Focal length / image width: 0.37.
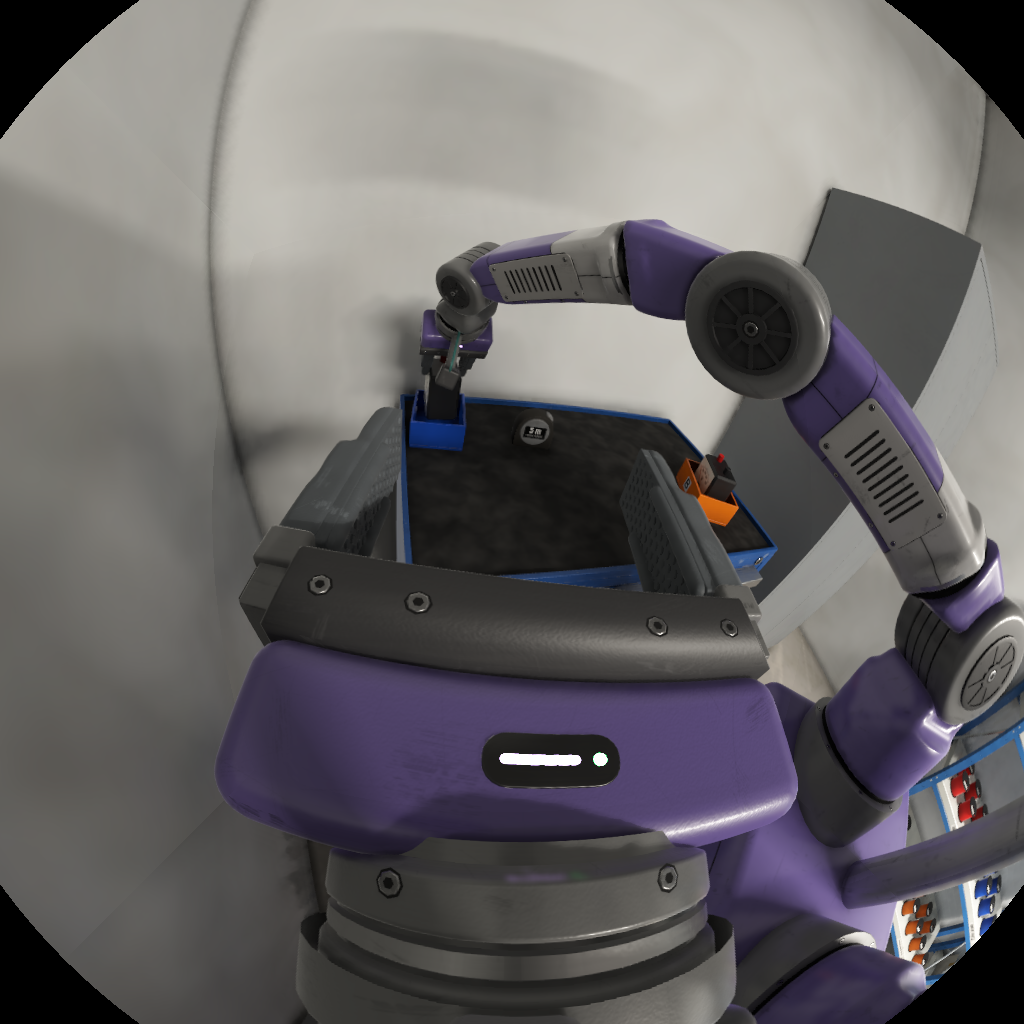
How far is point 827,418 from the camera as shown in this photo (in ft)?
0.563

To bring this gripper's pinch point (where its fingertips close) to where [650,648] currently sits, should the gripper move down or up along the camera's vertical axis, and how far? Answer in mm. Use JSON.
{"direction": "down", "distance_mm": 46}

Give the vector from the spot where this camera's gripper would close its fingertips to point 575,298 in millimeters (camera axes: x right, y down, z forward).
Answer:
(49, -153, 125)

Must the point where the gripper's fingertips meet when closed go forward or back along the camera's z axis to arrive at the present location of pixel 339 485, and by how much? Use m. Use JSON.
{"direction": "back", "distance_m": 0.056}

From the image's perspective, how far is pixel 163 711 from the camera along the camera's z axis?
32.7 cm

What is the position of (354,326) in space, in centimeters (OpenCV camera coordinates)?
(-29.5, -34.7, 61.5)

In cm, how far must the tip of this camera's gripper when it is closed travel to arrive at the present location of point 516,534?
37.3

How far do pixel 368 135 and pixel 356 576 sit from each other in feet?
2.363

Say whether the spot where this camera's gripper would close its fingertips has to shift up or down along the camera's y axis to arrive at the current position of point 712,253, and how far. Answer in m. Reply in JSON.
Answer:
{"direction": "up", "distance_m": 0.137}

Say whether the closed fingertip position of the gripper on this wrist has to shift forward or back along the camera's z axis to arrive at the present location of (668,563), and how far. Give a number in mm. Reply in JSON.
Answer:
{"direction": "back", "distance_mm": 39}

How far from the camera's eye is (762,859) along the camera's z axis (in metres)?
0.157

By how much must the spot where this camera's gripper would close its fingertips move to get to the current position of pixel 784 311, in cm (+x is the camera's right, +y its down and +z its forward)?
(14.8, -8.8, 0.0)

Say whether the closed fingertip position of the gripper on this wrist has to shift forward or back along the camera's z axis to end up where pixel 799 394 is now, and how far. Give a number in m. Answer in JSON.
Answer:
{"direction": "forward", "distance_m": 0.028}

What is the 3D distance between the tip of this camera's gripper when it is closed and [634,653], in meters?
0.105

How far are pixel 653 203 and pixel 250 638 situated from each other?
1.308m

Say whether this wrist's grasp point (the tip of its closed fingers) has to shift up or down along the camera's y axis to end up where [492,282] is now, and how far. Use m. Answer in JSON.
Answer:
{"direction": "up", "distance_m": 0.198}

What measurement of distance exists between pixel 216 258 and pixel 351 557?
2.521 ft

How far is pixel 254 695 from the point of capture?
41 mm

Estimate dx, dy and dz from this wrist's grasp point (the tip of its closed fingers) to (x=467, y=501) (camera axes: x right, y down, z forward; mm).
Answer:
(-67, 7, 396)

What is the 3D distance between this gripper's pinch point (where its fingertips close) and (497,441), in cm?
54.0
